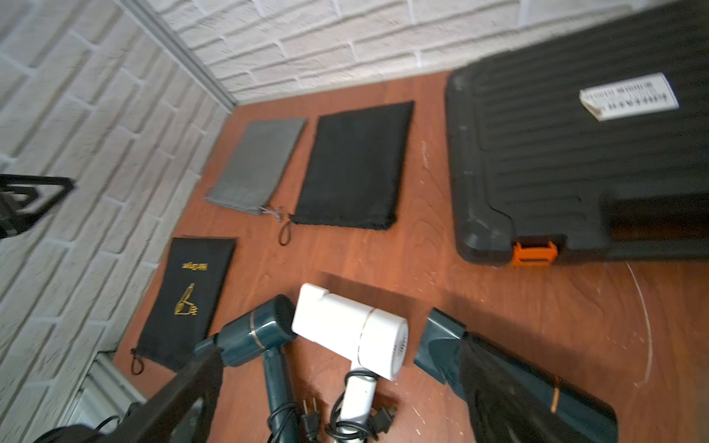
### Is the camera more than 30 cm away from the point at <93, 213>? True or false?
True.

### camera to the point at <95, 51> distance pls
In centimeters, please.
Close to 56.4 cm.

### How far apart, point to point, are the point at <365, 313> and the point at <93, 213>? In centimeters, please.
~69.1 cm

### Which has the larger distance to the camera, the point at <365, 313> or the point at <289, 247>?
I'd go with the point at <289, 247>.

